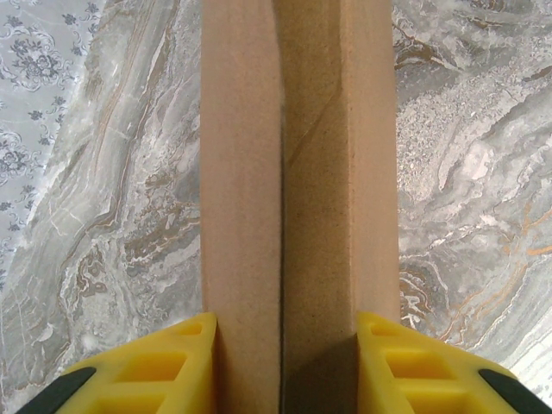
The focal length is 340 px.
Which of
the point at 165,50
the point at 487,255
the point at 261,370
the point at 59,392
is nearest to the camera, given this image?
the point at 59,392

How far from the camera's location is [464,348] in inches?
8.06

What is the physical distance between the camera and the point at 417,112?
0.751 feet

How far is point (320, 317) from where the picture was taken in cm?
7.6

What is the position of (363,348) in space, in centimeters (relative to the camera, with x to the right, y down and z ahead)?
(1.7, 2.9, 7.0)

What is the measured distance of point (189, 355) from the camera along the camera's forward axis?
0.068 meters

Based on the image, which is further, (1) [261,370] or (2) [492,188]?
(2) [492,188]

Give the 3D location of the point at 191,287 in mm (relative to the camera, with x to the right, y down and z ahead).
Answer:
(-78, 70, 294)

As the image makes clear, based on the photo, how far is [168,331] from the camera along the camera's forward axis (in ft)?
0.257

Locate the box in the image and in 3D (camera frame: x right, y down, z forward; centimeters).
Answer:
(297, 172), at (0.4, -0.8, 7.9)

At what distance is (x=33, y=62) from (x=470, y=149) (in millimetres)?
439

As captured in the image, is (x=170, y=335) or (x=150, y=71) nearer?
(x=170, y=335)

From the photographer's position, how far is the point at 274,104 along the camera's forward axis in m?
0.080

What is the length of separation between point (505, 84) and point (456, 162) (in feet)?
0.181

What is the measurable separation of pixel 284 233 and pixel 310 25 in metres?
0.050

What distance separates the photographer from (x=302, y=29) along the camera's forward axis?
80mm

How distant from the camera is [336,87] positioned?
80mm

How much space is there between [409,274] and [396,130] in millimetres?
98
